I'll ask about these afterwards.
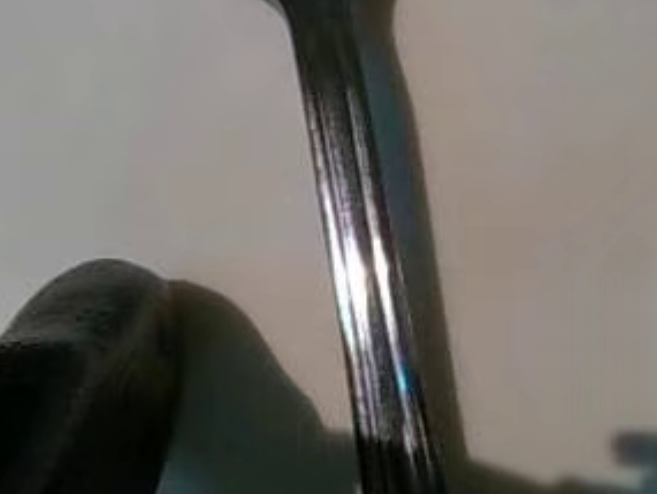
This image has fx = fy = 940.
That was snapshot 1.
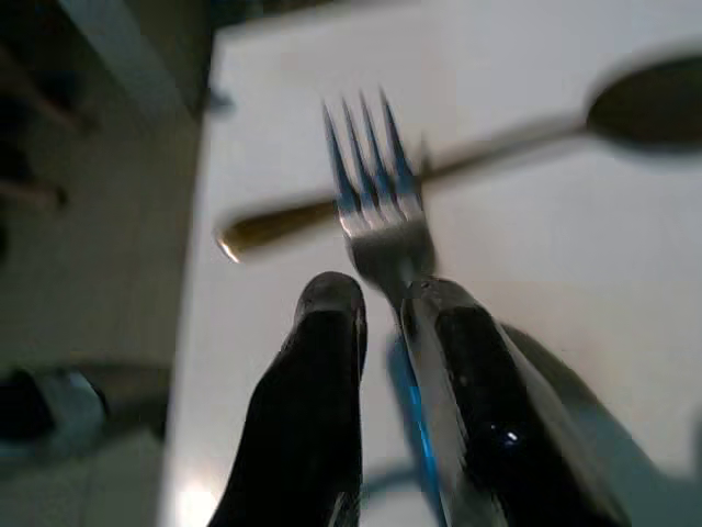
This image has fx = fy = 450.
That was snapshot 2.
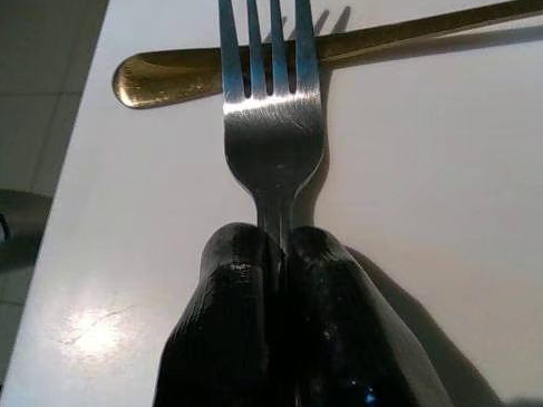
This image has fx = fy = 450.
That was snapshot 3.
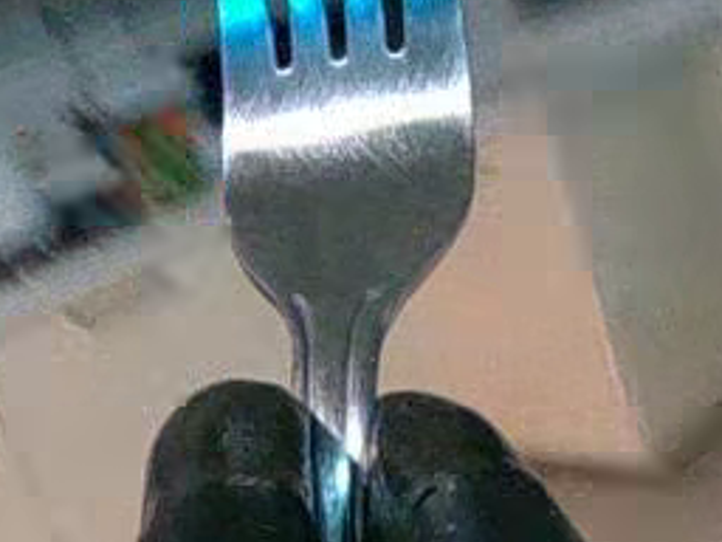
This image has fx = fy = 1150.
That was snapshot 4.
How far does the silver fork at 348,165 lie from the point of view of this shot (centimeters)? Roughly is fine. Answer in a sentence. The depth at the silver fork at 348,165 is 11 centimeters.
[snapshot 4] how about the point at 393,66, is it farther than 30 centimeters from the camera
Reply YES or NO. NO
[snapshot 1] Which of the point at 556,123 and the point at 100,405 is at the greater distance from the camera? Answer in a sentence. Comparing how far the point at 556,123 and the point at 100,405 are from the camera, the farther is the point at 556,123.
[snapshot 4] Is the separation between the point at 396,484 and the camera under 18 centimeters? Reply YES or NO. YES
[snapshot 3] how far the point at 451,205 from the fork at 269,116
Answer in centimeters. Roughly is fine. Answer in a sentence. The real-world distance between the point at 451,205 and the fork at 269,116 is approximately 5 centimeters.
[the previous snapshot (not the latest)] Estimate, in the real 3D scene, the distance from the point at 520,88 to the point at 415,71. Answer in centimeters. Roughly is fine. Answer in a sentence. The distance separating the point at 520,88 and the point at 415,71 is roughly 2 centimeters.
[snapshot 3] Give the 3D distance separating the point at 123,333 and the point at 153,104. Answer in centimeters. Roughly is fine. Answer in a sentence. The real-world distance between the point at 123,333 and the point at 153,104 is approximately 6 centimeters.
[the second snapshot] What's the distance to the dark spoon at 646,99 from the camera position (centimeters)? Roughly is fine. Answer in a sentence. The estimated depth of the dark spoon at 646,99 from the camera is 13 centimeters.
